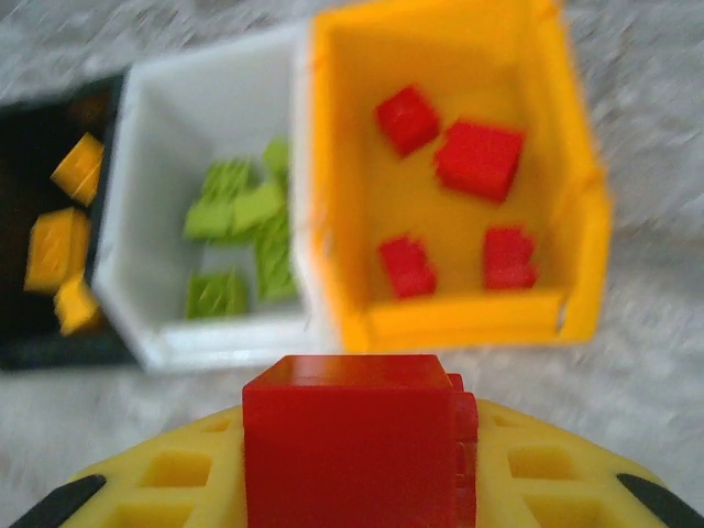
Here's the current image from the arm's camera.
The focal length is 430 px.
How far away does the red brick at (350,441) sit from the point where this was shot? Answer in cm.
6.4 cm.
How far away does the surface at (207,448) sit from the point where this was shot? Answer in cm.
7.0 cm.
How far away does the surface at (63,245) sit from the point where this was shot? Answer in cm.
29.7 cm.
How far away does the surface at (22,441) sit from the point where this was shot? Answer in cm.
30.2 cm.
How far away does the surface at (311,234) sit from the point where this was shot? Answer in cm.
19.4 cm.
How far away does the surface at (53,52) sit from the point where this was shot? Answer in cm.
42.1 cm.
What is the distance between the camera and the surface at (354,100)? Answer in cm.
26.7 cm.
